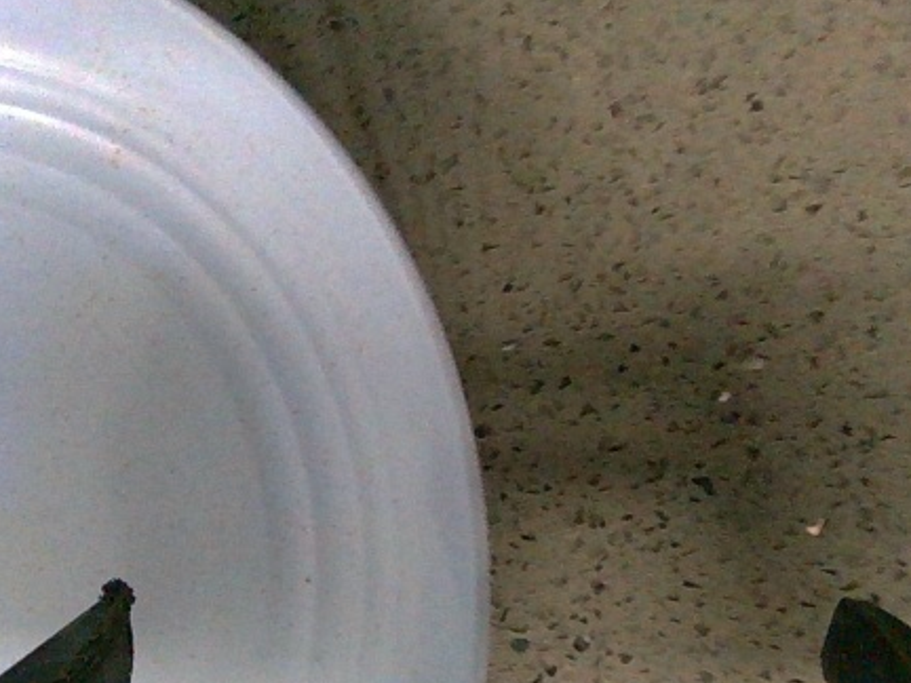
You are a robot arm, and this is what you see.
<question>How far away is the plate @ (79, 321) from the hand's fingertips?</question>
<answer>8.7 centimetres</answer>
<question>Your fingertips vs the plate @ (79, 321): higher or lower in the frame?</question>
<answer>lower</answer>
